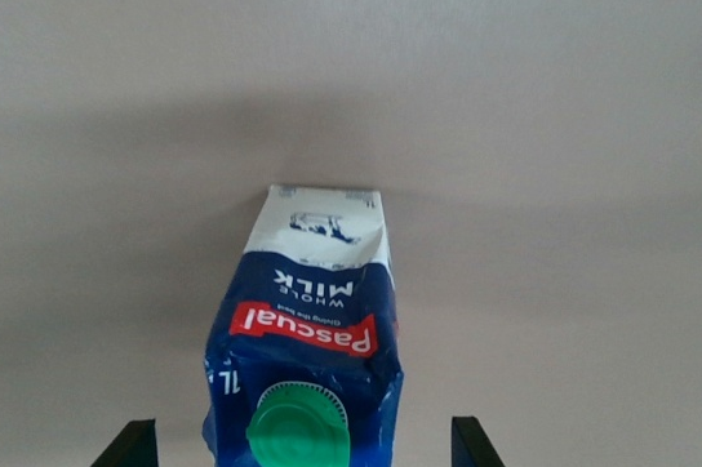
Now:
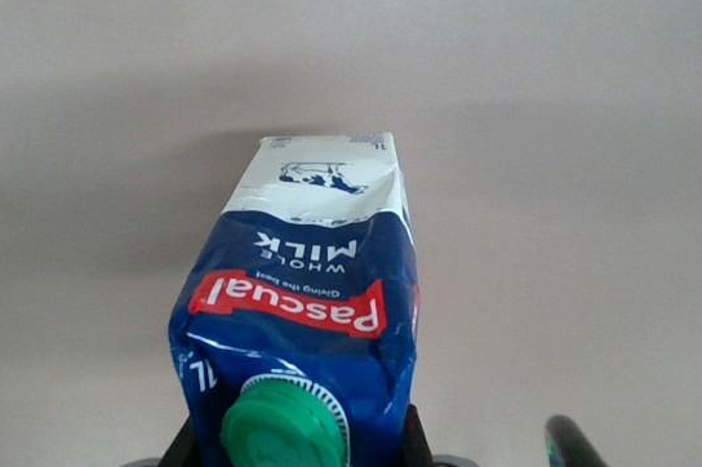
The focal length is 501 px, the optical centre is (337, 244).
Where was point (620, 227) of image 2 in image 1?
[641, 296]
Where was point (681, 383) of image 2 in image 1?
out of view
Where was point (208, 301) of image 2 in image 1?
moved
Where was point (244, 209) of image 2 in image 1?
moved
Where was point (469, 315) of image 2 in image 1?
[445, 403]
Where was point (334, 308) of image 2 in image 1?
moved
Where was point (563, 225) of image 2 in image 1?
[566, 292]
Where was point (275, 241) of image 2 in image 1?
moved
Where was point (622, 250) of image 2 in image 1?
[645, 326]
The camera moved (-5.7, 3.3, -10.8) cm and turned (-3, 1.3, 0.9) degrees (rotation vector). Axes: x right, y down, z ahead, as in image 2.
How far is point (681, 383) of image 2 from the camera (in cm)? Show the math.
Match in image 1: out of view, so can't triangulate
Depth ≈ 57.2 cm
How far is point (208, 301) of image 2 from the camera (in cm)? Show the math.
Match in image 1: it moved, so can't triangulate
Depth ≈ 13.8 cm
